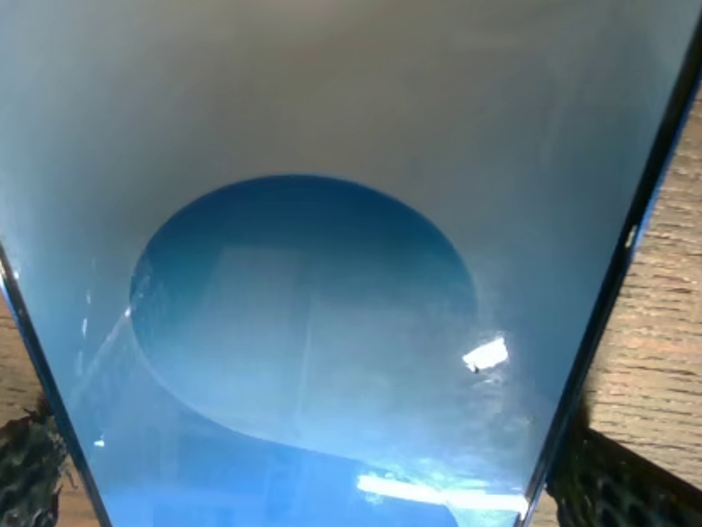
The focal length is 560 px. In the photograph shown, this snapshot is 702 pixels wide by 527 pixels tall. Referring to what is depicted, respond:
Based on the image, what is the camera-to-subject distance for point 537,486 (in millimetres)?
101

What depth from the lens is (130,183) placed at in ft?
0.221

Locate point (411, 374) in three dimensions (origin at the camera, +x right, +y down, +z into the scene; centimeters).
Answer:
(0.9, 1.7, 8.5)

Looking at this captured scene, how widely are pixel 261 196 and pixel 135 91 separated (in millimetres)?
19

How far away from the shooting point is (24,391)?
3.55 inches

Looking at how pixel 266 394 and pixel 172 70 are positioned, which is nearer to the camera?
pixel 172 70

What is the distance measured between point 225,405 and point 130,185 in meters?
0.039

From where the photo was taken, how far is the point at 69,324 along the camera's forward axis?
0.079 metres

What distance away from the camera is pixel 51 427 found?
0.089 m

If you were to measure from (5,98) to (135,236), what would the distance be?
2.2 cm

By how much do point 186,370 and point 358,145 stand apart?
0.044 metres

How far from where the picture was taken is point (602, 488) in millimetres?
88

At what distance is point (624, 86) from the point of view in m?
0.063

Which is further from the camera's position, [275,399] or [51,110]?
[275,399]

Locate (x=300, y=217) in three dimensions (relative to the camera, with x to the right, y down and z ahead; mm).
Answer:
(-7, -6, 70)

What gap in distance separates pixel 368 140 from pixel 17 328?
6.1 cm

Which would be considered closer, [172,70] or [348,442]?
[172,70]

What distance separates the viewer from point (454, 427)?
0.091 meters

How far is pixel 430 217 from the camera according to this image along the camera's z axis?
71 millimetres

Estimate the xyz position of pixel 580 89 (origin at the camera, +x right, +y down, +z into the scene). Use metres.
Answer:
(0.026, -0.019, 0.063)

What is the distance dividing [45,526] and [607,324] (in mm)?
95
